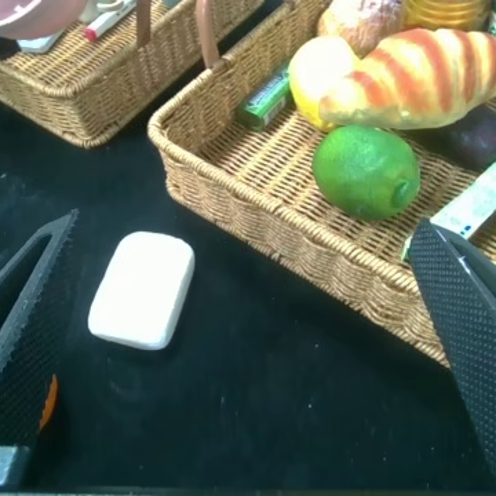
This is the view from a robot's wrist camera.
* **the bar camera depth:** 0.323 metres
* **the bar breadth:** 0.063 metres
